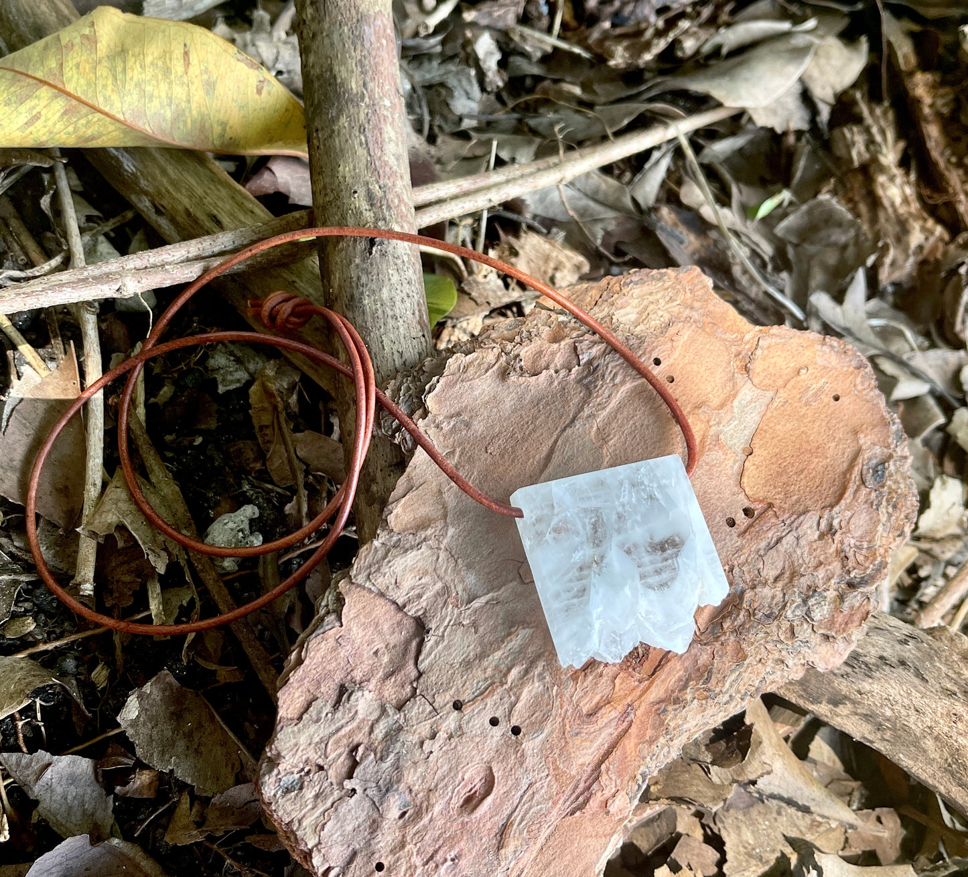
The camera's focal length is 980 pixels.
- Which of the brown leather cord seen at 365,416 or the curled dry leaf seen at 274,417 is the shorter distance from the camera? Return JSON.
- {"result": "brown leather cord"}
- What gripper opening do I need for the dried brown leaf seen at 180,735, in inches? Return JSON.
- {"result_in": 0.7}
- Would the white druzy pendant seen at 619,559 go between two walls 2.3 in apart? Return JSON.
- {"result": true}
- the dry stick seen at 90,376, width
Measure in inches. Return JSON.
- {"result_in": 0.2}
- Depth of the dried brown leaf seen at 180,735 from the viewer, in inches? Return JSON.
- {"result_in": 8.6}
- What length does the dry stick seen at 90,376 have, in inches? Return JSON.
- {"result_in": 4.2}
